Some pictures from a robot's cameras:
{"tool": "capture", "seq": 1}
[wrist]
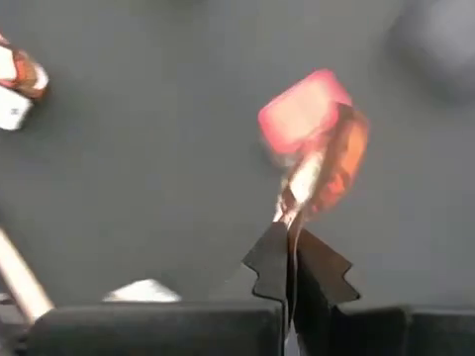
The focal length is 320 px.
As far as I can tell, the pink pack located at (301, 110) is twenty-eight centimetres from the camera.
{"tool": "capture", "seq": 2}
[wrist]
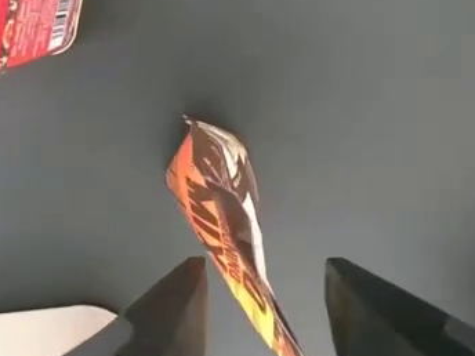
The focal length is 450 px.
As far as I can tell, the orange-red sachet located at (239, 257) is twelve centimetres from the camera.
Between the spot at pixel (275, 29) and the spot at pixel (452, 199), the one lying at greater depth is the spot at pixel (452, 199).
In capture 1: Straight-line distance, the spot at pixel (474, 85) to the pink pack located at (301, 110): twenty-three centimetres.
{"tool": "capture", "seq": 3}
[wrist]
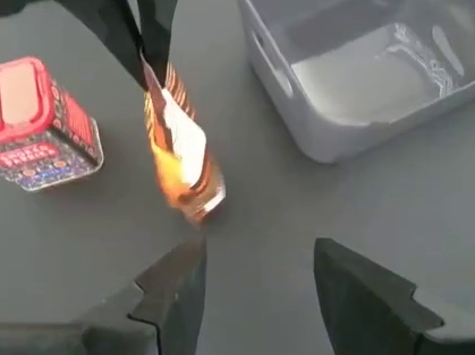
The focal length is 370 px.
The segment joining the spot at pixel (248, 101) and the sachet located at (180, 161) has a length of twelve centimetres.
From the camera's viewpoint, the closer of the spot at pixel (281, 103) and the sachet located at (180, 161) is the sachet located at (180, 161).
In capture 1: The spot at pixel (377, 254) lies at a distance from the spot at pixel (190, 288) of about twenty-one centimetres.
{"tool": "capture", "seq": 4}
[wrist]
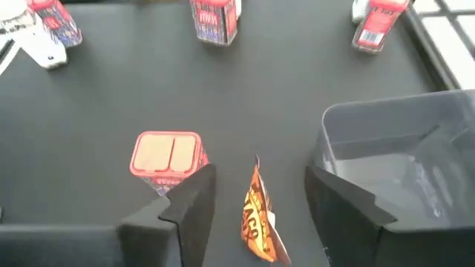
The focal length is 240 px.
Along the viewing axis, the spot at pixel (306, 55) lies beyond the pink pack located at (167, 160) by eighteen centimetres.
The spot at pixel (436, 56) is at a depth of thirty-seven centimetres.
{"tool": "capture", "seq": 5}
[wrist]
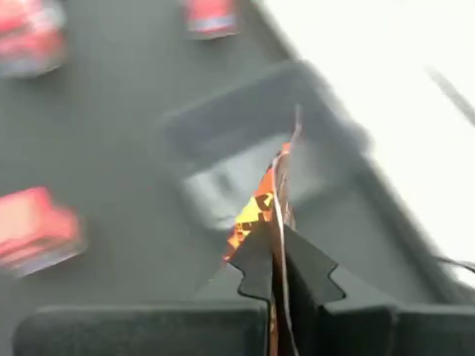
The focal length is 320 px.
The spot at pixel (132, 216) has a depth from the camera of thirty-seven centimetres.
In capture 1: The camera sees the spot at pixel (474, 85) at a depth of thirty-five centimetres.
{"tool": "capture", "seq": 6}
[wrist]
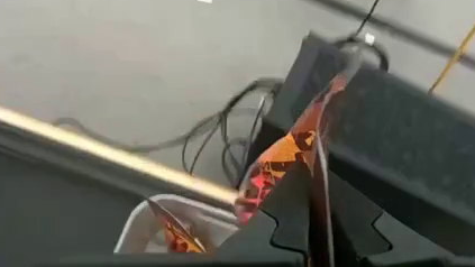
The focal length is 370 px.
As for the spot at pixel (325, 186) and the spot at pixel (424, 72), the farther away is the spot at pixel (424, 72).
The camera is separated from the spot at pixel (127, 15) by one hundred forty-one centimetres.
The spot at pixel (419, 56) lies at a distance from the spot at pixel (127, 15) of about one hundred twenty-five centimetres.
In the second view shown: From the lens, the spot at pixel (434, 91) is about twenty centimetres away.
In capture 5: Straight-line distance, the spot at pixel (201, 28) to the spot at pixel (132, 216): twenty-nine centimetres.
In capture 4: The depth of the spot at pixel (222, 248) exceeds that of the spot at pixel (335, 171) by four centimetres.
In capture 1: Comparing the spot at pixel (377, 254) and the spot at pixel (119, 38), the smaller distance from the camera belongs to the spot at pixel (377, 254).
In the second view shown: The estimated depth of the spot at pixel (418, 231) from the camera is twenty-three centimetres.
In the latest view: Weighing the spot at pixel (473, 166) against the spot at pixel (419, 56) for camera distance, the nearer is the spot at pixel (473, 166).
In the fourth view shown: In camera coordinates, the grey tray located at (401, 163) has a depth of thirty centimetres.
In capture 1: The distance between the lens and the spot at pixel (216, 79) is thirty-eight centimetres.
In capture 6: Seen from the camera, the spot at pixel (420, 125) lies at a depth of seventy-four centimetres.
